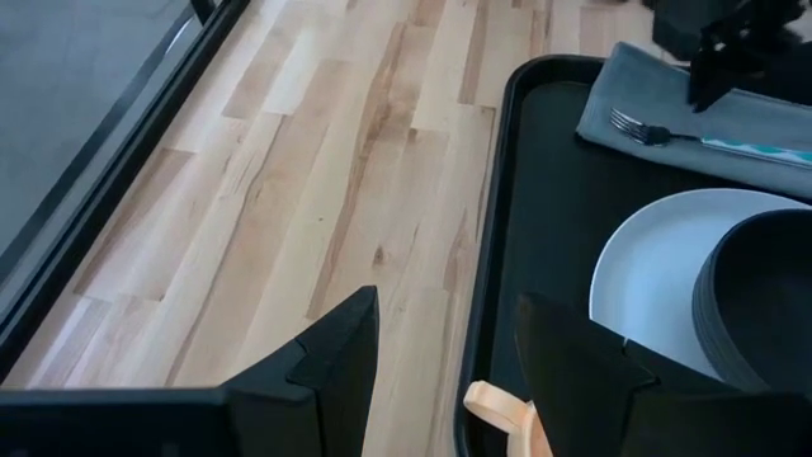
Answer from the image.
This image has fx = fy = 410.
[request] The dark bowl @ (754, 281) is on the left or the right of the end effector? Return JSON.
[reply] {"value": "right"}
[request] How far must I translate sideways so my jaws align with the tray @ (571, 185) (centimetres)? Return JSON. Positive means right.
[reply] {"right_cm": 14.7}
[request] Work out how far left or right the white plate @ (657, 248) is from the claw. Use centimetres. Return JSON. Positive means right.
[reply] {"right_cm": 20.3}
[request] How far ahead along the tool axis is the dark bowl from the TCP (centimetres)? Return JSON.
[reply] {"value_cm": 18.6}
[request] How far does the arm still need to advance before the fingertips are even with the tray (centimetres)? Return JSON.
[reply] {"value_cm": 29.5}
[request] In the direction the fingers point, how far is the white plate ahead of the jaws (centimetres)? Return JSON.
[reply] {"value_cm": 23.0}
